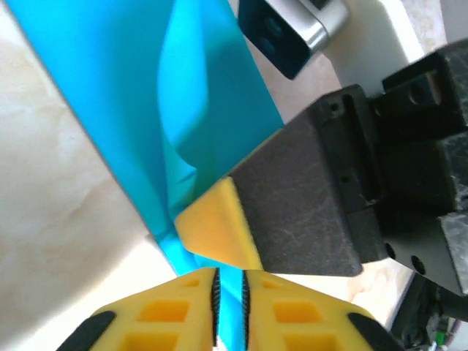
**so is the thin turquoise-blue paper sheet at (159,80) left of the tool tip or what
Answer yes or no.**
Yes

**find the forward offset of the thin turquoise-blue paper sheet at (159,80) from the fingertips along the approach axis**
Close to 2.5 in.

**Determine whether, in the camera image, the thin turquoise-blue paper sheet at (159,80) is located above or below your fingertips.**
In the camera image, the thin turquoise-blue paper sheet at (159,80) is above the fingertips.

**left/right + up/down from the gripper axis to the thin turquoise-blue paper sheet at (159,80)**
It's 1.3 in to the left and 2.2 in up in the gripper's frame.

